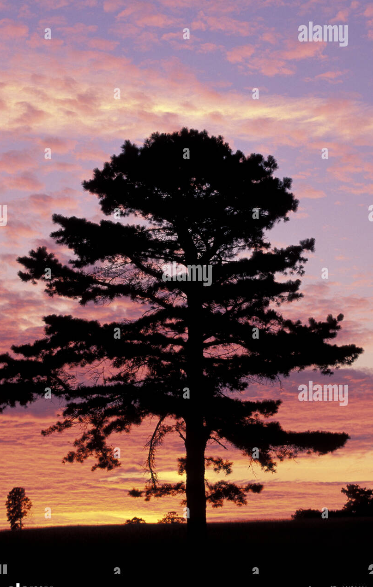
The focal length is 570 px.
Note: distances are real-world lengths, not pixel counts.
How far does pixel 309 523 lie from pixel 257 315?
35.6 feet

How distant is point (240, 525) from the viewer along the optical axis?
24.2 metres

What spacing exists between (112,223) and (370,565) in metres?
11.7

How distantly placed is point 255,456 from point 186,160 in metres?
9.50

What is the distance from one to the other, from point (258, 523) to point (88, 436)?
11.0 metres

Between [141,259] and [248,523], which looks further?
[248,523]

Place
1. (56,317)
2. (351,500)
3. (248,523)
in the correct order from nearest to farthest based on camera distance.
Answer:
(56,317), (248,523), (351,500)

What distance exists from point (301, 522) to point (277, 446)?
28.7 ft

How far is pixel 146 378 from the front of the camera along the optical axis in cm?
1720

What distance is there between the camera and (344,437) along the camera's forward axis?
57.6 feet

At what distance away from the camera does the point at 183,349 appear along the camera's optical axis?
57.4 feet

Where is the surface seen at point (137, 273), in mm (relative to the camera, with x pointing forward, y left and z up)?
(18065, 1564, 640)

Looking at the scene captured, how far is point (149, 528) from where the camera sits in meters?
22.4

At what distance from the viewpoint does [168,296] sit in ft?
58.4

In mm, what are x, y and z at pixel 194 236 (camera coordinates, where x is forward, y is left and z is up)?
(18084, -257, 1816)

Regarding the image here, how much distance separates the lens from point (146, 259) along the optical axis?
18.2 metres

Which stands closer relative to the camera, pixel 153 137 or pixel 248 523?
pixel 153 137

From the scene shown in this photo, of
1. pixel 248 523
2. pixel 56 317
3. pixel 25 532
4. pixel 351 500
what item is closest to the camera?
pixel 56 317

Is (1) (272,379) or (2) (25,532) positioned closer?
(1) (272,379)

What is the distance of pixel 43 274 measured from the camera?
18.1m

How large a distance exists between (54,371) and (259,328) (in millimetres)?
6484

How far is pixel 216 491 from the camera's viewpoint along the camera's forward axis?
1842 cm

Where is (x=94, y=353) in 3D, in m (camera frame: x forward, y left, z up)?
(17.45, 2.82, -1.85)
